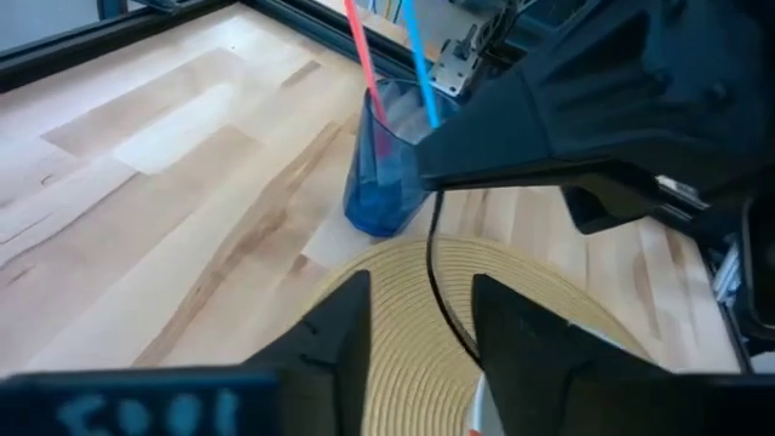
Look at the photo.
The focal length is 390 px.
Looking at this image, would you say the red straw sits more than 450 mm from the gripper's fingertips in a direct line? True or false?
False

Holding the blue cup in place, would the gripper need a rightward shift to come in line with it? True or false?
False

Which direction in the image, down or up, should the red straw be moved toward the blue cup?
down

